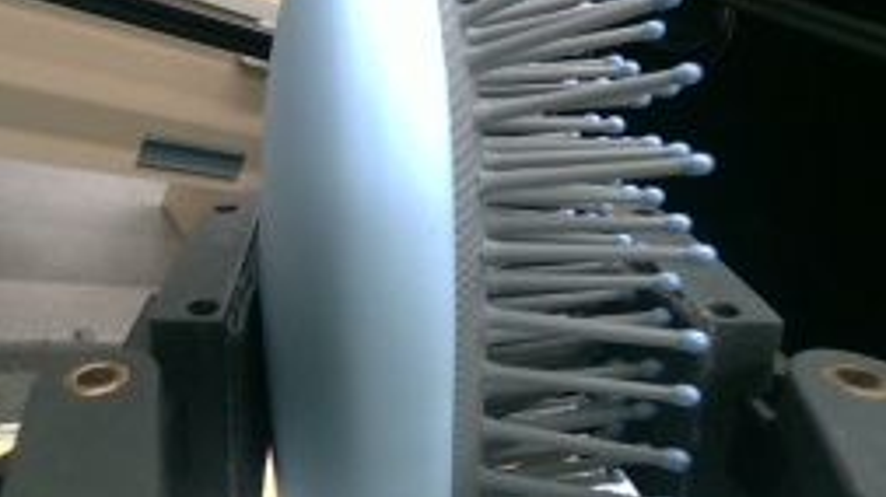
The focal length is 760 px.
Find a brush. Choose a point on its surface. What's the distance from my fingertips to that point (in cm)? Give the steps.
Where the fingertips would meet: pixel (412, 256), depth ≈ 11.4 cm
Brush: pixel (425, 113), depth ≈ 7.4 cm
Forward = object depth - fingertip depth = 7.4 - 11.4 = -4.0 cm
Right of the fingertips ≈ -0.2 cm
Down from the fingertips ≈ -1.6 cm
Straight-line distance = √(forward² + right² + down²) = √((-4.0)² + (-0.2)² + (-1.6)²) = 4.3 cm
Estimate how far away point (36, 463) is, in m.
0.06
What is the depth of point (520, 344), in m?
0.09
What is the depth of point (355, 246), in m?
0.07
